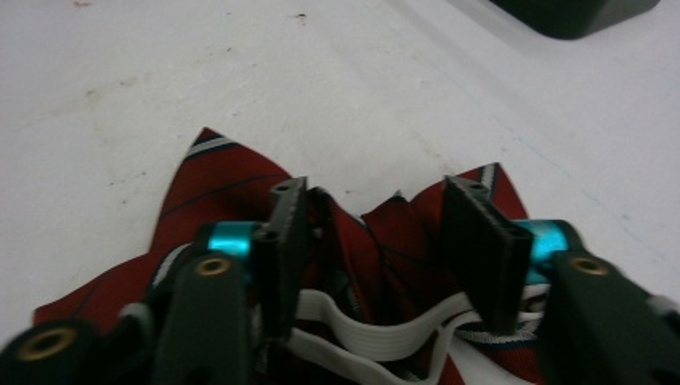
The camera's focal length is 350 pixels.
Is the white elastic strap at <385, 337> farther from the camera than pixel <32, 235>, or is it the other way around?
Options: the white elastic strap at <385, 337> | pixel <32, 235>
pixel <32, 235>
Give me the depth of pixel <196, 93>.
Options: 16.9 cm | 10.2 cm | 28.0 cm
16.9 cm
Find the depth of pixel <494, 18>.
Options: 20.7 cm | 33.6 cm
20.7 cm
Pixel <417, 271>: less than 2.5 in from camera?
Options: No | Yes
No
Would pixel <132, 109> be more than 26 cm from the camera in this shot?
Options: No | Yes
No
